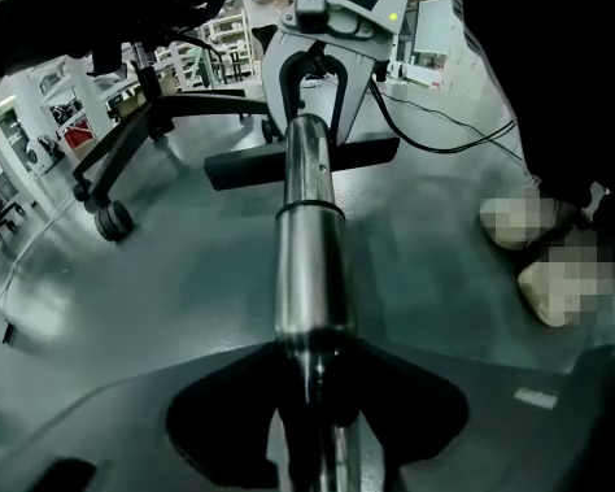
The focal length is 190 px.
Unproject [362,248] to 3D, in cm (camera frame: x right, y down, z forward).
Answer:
(6.9, 0.3, 24.1)

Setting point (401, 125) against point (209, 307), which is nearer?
point (209, 307)

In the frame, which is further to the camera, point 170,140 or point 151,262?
point 170,140

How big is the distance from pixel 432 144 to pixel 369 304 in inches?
19.55

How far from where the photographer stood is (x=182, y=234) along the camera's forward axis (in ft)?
0.88

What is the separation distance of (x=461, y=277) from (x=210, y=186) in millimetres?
425

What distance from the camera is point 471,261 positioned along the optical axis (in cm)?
21.4

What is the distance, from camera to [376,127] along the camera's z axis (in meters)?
0.50

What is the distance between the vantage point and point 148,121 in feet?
1.13

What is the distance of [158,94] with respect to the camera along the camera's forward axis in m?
0.35

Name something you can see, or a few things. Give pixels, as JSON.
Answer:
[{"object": "wand", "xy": [312, 244]}]

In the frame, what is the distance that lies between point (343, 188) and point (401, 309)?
0.692 ft

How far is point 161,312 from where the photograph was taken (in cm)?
19.2

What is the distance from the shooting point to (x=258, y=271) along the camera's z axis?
0.727 ft

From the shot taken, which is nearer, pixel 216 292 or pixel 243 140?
pixel 216 292

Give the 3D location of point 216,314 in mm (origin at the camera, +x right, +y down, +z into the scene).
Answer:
(-97, 73, 191)

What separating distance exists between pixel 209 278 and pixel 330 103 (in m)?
0.81

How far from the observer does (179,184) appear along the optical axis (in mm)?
359
